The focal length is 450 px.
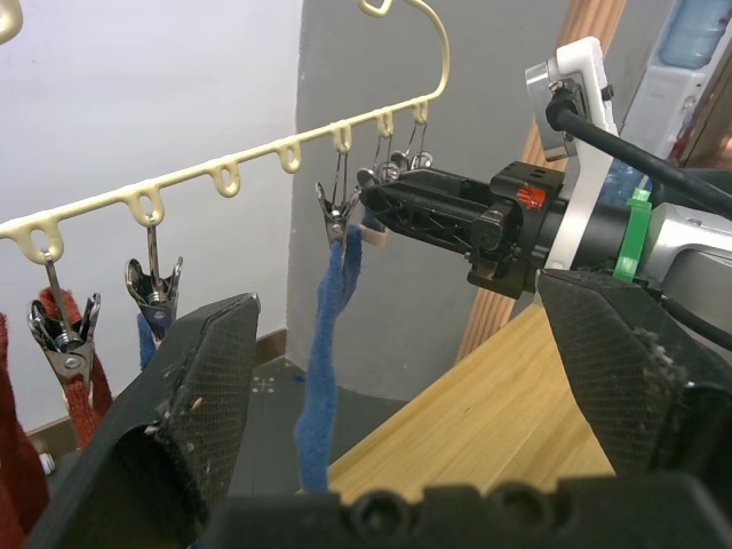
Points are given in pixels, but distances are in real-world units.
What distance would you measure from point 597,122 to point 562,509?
0.172m

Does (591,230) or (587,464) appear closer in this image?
(591,230)

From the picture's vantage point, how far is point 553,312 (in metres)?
0.105

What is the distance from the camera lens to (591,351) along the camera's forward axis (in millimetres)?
84

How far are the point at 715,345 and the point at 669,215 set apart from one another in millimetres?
57

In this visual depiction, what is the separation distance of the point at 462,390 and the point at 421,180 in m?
0.275

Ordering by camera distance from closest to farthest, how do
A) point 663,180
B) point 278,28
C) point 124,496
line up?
point 124,496 < point 663,180 < point 278,28

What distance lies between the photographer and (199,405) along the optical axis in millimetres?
70

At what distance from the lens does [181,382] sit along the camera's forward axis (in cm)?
6.7

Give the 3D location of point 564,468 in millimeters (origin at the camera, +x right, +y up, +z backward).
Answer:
(169, -168, -379)

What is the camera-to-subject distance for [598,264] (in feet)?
0.661

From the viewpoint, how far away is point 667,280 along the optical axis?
191 millimetres

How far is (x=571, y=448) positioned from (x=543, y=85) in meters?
0.336

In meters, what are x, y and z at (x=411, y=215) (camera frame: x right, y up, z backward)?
(0.023, 0.028, -0.228)

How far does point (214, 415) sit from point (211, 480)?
10 mm

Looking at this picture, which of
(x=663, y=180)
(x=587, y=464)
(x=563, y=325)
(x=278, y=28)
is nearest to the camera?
(x=563, y=325)

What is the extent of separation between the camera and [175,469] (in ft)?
0.212

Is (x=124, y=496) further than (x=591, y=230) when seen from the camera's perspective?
No

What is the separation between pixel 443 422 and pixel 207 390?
0.366m

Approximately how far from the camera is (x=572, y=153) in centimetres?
19.4

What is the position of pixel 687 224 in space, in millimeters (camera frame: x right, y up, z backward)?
(134, 19, -185)

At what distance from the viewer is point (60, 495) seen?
5.8 cm

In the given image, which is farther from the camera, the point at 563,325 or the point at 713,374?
the point at 563,325
